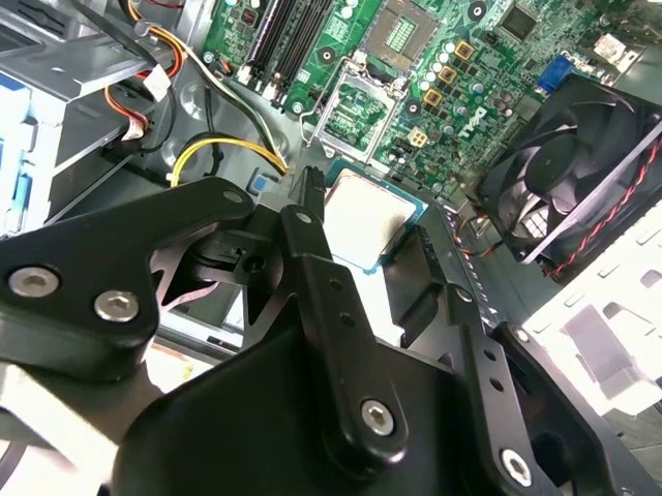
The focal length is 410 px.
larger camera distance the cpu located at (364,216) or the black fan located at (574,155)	black fan
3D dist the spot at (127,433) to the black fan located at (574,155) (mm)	237
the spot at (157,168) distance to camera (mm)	350
